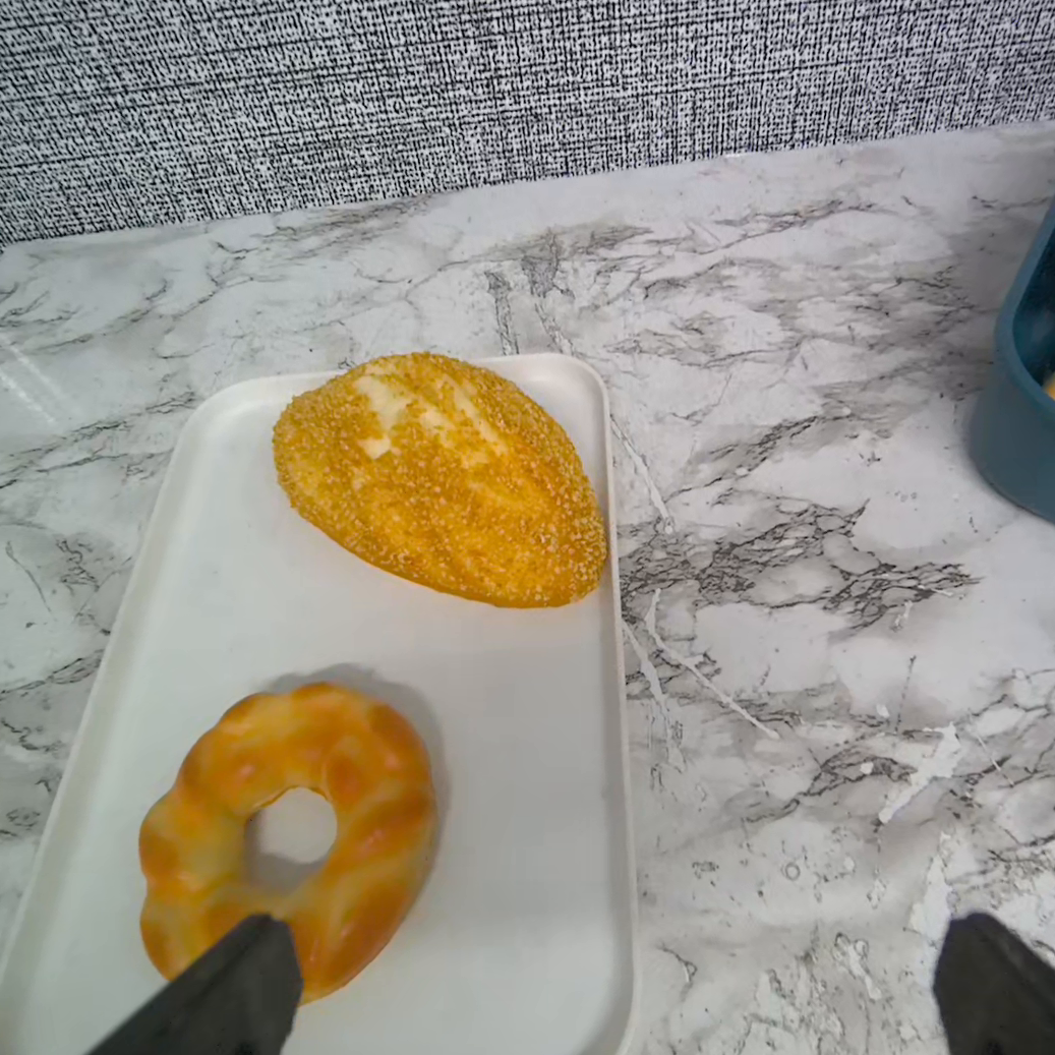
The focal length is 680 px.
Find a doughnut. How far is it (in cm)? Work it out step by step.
Location: (319, 740)
Endpoints: (147, 813), (431, 862)
Apparent size = sqrt((431 - 147)^2 + (862 - 813)^2) = 288 px
Real size ≈ 10.1 cm
Distance from the camera = focal length * real size / apparent size = 680 * 10.1 / 288 = 23.8 cm
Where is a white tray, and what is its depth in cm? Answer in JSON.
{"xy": [482, 1019], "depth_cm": 22.5}
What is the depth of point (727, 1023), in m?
0.222
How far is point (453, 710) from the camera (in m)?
0.276
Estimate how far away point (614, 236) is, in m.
0.418
